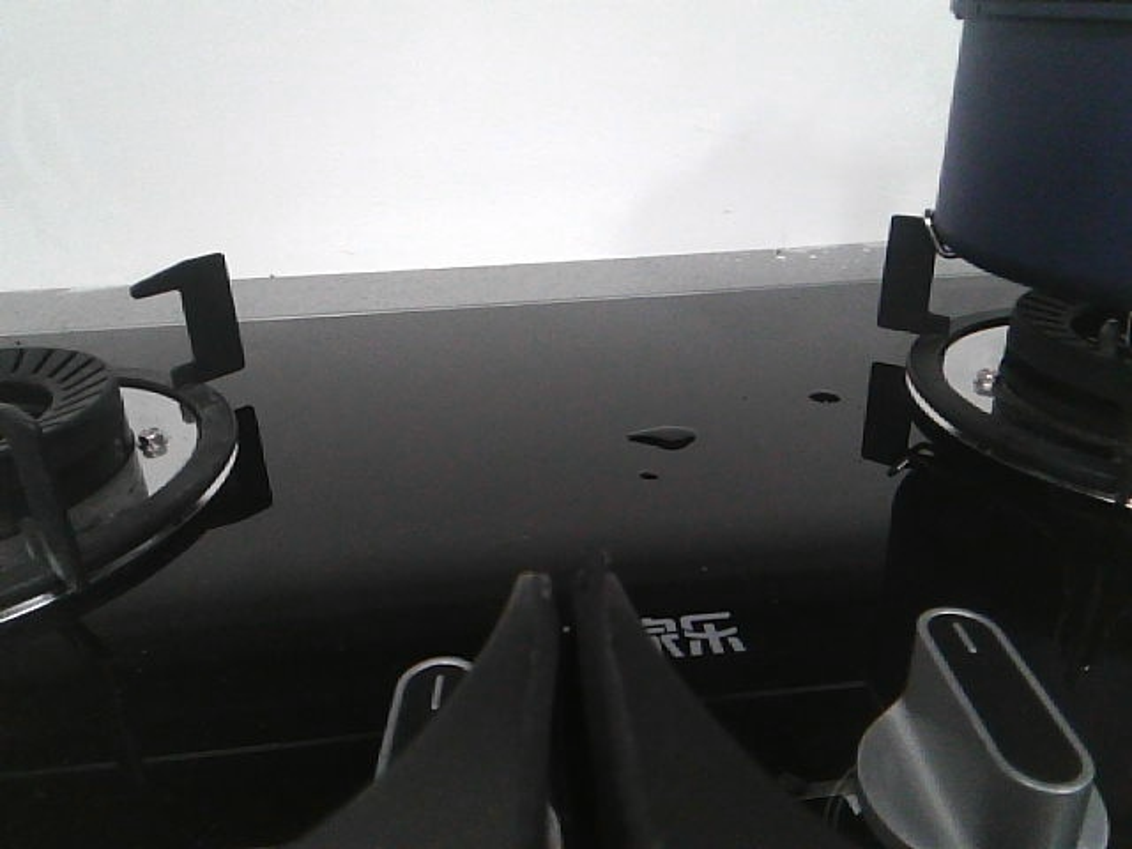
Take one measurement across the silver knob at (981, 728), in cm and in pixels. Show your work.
Actual size: about 3.8 cm
Opposite edges: (869, 728), (1070, 728)
Size in pixels = 1070 - 869 = 201 px
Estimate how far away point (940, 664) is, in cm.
15.9
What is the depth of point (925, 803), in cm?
15.4
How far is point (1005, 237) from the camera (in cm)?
28.6
